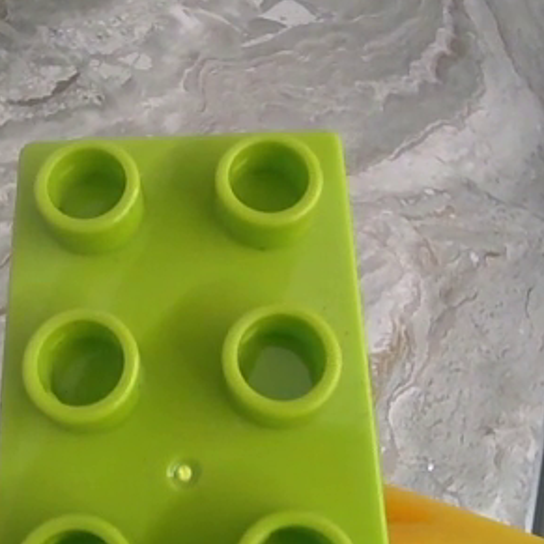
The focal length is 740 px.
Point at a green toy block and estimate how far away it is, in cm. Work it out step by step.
Location: (187, 518)
Endpoints: (0, 410), (371, 410)
Apparent size = 371 − 0 = 371 px
True size ≈ 3.1 cm
Depth = focal length × true size / apparent size = 740 × 3.1 / 371 = 6.2 cm
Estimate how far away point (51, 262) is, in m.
0.07
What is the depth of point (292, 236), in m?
0.07
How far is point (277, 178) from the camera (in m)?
0.07
